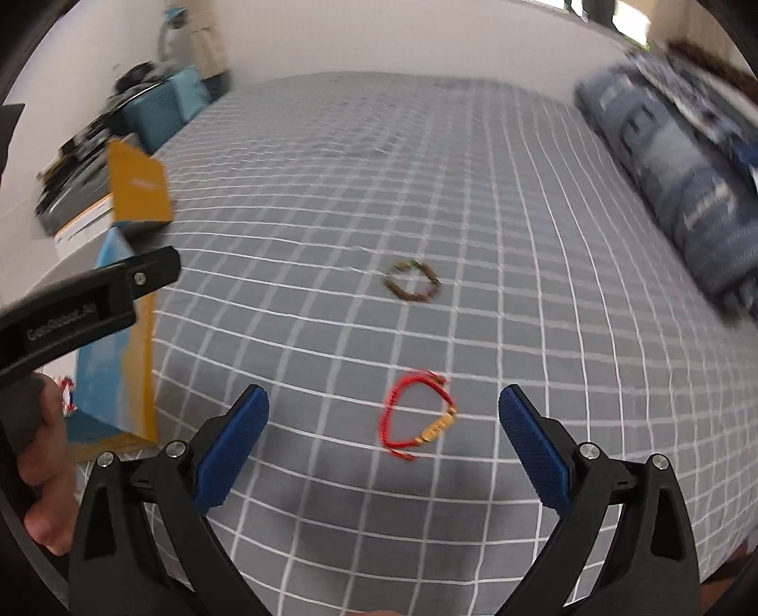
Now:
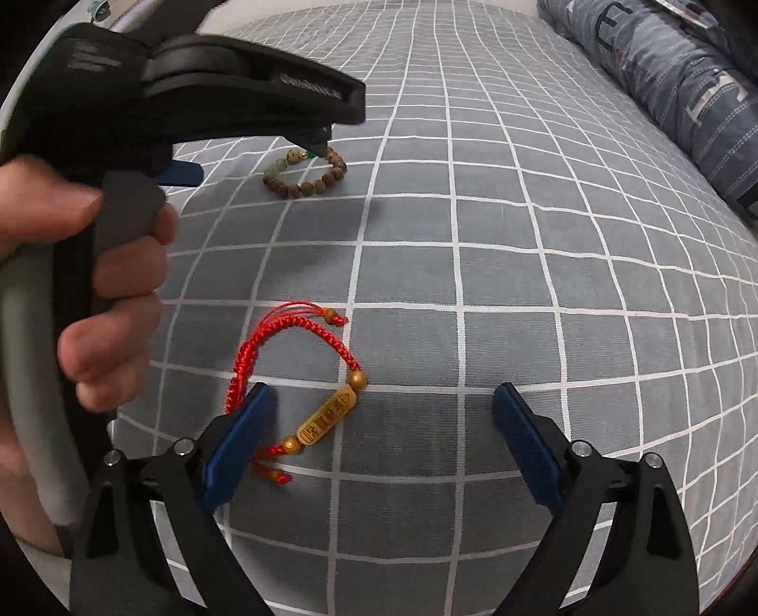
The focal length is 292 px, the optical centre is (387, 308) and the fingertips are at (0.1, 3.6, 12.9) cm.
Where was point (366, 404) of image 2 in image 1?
[455, 422]
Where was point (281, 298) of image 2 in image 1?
[409, 366]
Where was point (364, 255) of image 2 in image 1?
[454, 346]
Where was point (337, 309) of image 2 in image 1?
[441, 375]
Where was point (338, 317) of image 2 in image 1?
[442, 379]
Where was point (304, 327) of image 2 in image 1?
[425, 383]
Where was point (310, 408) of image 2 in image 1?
[427, 423]
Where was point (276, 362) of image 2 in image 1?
[409, 400]
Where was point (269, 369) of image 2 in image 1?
[405, 403]
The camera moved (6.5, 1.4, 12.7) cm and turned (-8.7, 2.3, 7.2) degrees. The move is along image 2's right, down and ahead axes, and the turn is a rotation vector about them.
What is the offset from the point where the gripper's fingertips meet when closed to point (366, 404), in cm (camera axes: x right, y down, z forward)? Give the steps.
Same point in image 1: (455, 422)
Lens distortion: too large to triangulate
Estimated depth ≈ 11.2 cm
Right of the camera = (x - centre x) * depth / focal length = (366 - 387) * 11.2 / 292 = -0.8 cm
Down from the camera = (y - centre y) * depth / focal length = (404 - 308) * 11.2 / 292 = 3.7 cm
From the fingertips = (right, down, depth) - fingertips = (-0.8, 3.7, 11.2) - (0.1, 3.6, 12.9) = (-0.9, 0.1, -1.7) cm
Between the fingers? yes
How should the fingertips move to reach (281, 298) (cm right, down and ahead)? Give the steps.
Same point in image 1: (409, 366)
Lens distortion: small
Corrected for the turn = (409, 366) rotated by (8.7, -2.3, -7.2) degrees = (401, 319)
Shift in x = 401 - 281 = 120 px
Pixels from centre = 401 - 387 = 14 px
Depth = (focal length * move right - pixels from centre * move ahead) / shift = (292 * 6.5 - 14 * 12.7) / 120 = (1898 - 177.8) / 120 = 1720.2 / 120 = 14.3 cm
Right of the camera ≈ -5.4 cm
Down from the camera ≈ -0.5 cm
From the fingertips = (right, down, depth) - fingertips = (-5.4, -0.5, 14.3) - (0.1, 3.6, 12.9) = (-5.5, -4.1, 1.4) cm
Between the fingers? no
